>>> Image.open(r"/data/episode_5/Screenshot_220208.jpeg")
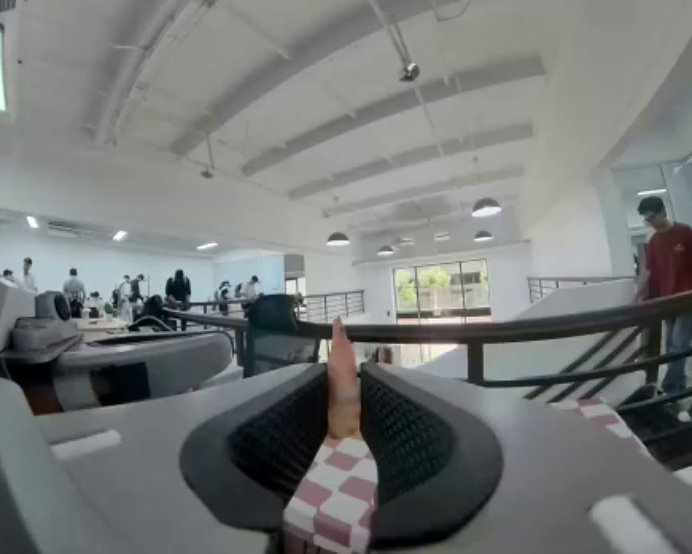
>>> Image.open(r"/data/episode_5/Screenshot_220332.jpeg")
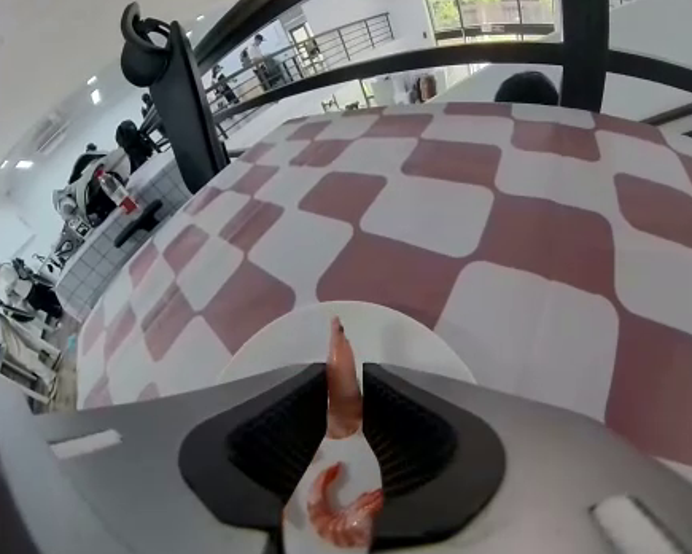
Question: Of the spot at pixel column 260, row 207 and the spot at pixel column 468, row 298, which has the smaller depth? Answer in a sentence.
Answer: The closer one is the spot at pixel column 468, row 298.

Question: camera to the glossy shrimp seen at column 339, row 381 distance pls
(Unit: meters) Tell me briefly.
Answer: Maybe 0.1 m.

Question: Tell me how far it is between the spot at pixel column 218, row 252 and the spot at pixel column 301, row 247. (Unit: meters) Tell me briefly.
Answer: ~0.1 m

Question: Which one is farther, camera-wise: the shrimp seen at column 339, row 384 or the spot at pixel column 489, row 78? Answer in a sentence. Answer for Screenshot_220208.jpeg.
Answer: The more distant is the spot at pixel column 489, row 78.

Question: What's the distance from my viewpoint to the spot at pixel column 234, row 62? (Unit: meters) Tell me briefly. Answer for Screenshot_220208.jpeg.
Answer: Roughly 1.8 m from the viewpoint.

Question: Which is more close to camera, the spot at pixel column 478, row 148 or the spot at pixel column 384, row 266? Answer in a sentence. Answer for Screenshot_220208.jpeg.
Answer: The spot at pixel column 478, row 148 is closer.

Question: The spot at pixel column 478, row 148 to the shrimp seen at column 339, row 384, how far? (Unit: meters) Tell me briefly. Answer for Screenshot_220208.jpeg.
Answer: About 4.6 m, straight-line.

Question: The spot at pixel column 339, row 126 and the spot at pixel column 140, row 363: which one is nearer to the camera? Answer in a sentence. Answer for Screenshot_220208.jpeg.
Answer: The spot at pixel column 140, row 363 sits closer.

